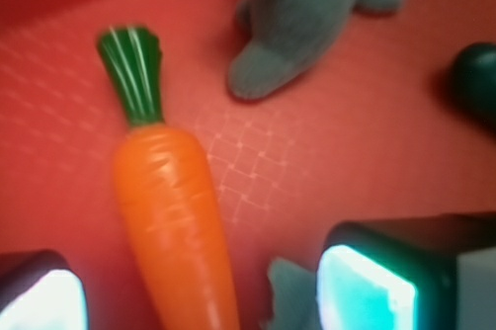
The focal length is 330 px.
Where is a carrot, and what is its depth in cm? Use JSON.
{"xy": [164, 185], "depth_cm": 9.4}
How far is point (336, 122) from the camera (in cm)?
12.4
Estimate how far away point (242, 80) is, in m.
0.115
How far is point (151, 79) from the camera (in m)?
0.100
